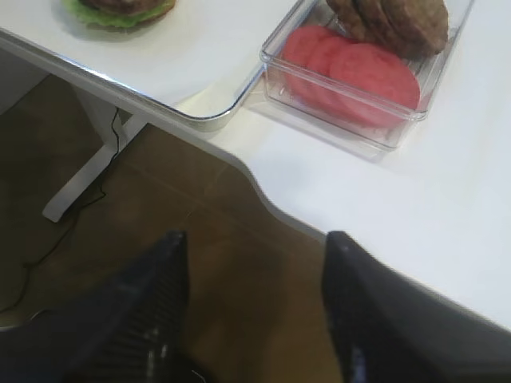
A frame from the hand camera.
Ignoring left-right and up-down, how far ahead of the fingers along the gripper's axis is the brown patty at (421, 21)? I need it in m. 0.240 m
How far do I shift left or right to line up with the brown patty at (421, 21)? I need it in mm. right 135 mm
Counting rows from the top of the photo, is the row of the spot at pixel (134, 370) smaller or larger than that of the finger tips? larger
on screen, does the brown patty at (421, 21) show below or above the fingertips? above
